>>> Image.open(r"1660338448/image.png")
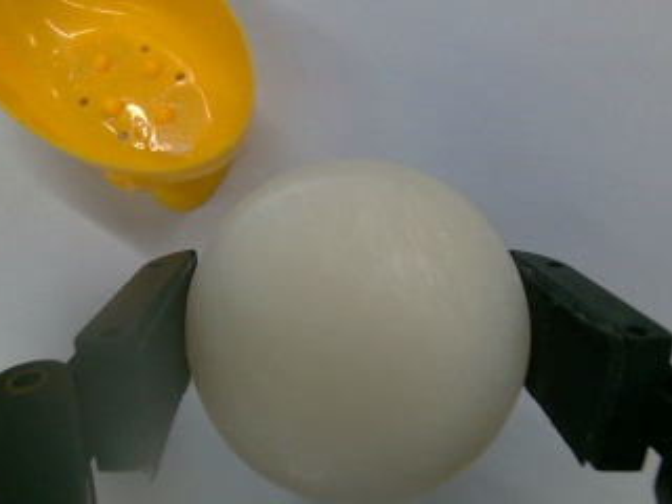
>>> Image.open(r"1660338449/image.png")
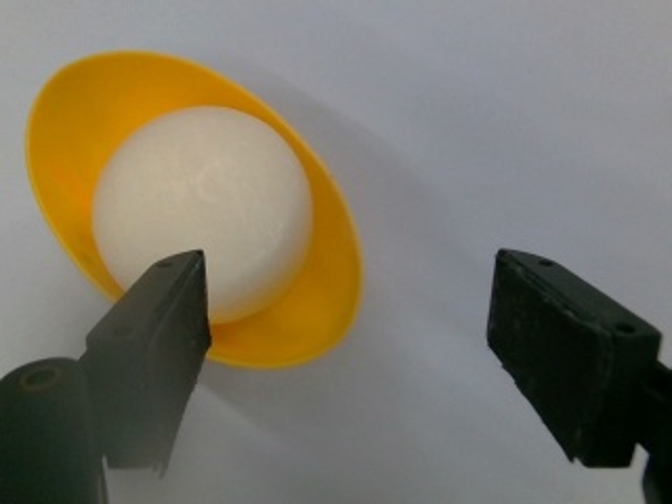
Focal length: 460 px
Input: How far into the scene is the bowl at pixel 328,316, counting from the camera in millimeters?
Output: I'd estimate 146 mm.
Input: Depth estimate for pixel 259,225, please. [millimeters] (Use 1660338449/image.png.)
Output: The depth is 128 mm.
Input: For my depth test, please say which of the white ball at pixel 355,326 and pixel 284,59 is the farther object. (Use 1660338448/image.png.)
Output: The more distant is pixel 284,59.
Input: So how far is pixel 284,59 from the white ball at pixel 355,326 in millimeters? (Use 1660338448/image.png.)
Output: Estimated: 163 mm.
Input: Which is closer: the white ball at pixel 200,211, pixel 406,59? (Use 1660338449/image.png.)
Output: The closer one is the white ball at pixel 200,211.
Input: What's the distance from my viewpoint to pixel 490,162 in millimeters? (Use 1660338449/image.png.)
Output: About 201 mm.
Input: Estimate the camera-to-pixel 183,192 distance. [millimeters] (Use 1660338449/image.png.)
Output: Maybe 125 mm.
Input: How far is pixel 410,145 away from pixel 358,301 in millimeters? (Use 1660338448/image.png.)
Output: Just about 130 mm.
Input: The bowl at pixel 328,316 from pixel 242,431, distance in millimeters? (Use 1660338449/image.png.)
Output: I get 66 mm.
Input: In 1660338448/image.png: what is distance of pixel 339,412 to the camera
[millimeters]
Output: 75 mm from the camera.
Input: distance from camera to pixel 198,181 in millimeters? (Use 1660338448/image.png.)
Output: It's roughly 174 mm from the lens.
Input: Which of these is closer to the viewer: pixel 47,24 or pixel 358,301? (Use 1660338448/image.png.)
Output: Pixel 358,301 is nearer.
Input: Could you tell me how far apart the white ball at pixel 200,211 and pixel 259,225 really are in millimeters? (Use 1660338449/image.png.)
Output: Around 17 mm, point to point.
